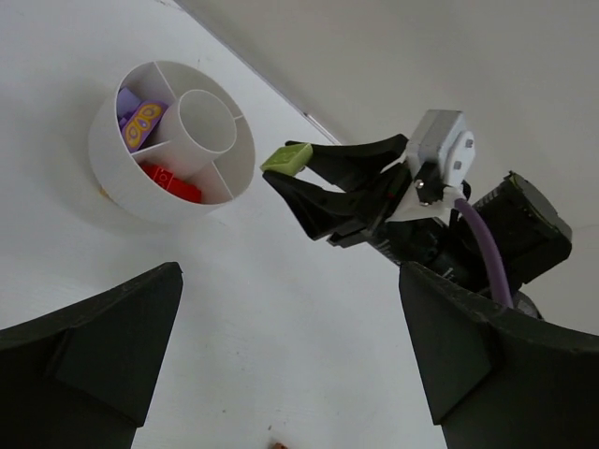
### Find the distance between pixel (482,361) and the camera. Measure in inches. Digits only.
3.2

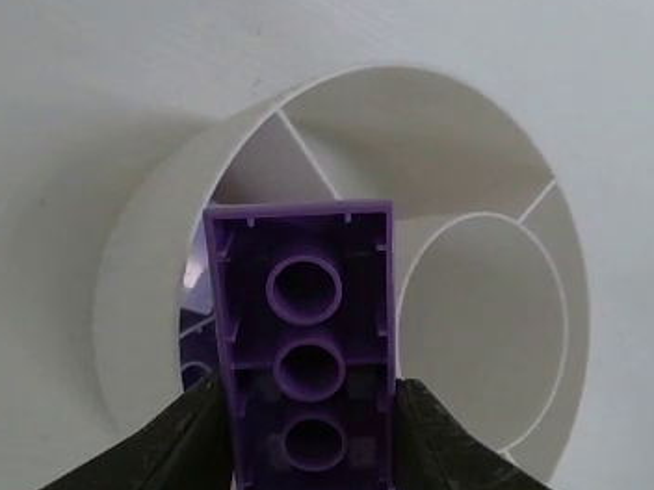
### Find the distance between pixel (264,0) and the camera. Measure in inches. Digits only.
11.4

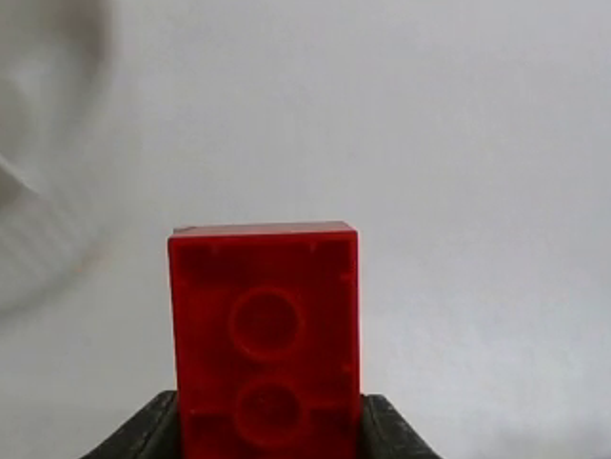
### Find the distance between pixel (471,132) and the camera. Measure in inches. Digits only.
13.1

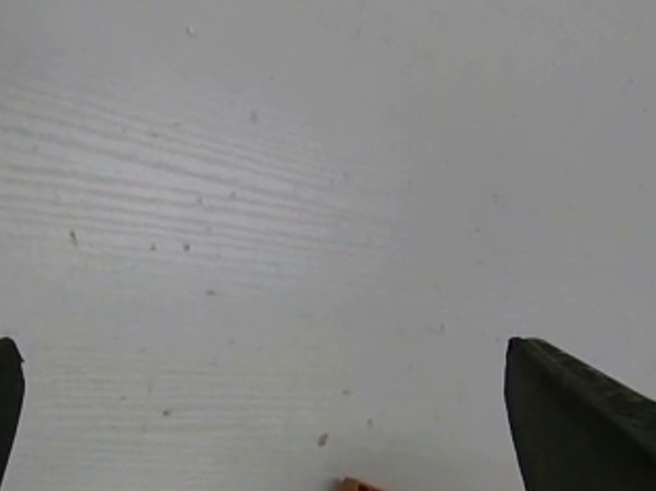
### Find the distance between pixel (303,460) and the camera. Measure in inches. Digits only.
13.0

